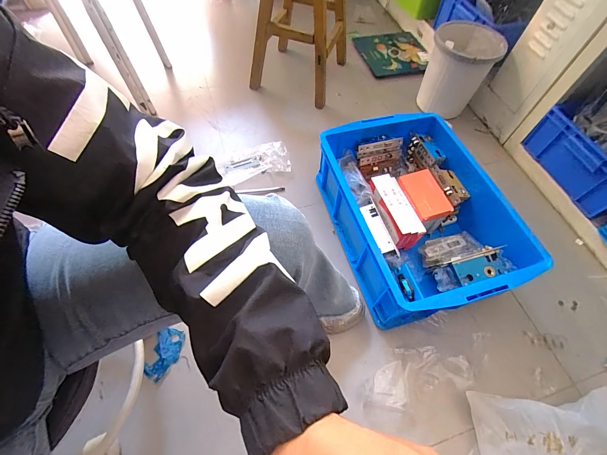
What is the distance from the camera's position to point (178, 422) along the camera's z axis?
596 millimetres

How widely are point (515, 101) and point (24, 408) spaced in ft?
4.131

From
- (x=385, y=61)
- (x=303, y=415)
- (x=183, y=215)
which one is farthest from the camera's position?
(x=385, y=61)

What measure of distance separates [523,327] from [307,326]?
74.7cm

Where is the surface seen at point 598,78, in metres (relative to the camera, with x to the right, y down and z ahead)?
(0.758, -0.383, 0.773)

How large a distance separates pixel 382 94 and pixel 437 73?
19.3 cm

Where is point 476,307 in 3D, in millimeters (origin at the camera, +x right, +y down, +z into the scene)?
(416, 192, 722)

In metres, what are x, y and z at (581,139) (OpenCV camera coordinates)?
(0.742, -0.235, 0.801)

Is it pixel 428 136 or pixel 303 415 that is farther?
pixel 428 136

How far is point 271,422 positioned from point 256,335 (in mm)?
43

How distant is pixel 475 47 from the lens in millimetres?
926

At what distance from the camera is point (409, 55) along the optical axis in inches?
47.99

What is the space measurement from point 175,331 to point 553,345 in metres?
0.845

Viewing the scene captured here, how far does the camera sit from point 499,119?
0.991 meters

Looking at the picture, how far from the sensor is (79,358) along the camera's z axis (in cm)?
35.1

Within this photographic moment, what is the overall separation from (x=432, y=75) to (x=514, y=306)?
2.599 feet

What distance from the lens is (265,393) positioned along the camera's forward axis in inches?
6.27

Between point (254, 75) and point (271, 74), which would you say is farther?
point (271, 74)

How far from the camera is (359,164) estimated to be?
0.807 m

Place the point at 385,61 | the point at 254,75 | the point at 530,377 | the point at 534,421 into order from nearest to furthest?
the point at 534,421
the point at 530,377
the point at 254,75
the point at 385,61

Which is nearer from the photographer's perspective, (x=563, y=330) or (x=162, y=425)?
(x=162, y=425)

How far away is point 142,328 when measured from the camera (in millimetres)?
340

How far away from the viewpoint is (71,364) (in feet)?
1.157
